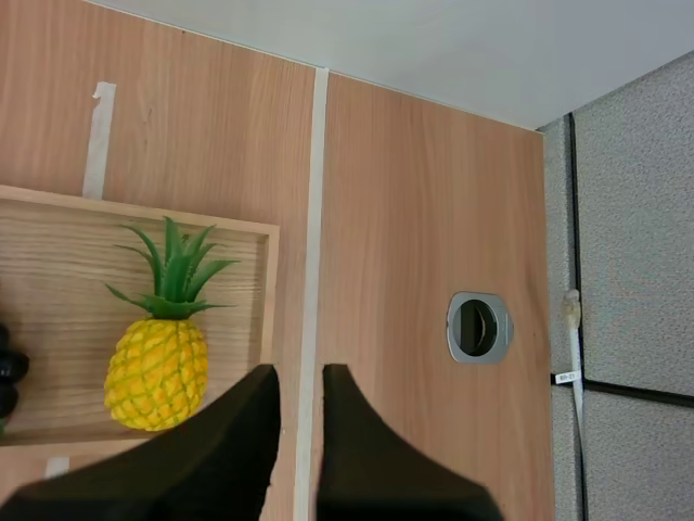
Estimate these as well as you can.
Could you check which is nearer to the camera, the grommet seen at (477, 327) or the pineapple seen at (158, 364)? The pineapple.
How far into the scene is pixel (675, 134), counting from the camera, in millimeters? About 348 mm.
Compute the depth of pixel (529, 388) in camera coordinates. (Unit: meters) About 0.432 m.
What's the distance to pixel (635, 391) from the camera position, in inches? About 14.4 in.
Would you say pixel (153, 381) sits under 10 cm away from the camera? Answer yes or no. No.
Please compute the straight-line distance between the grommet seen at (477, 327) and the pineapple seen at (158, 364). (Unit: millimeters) About 294 mm.
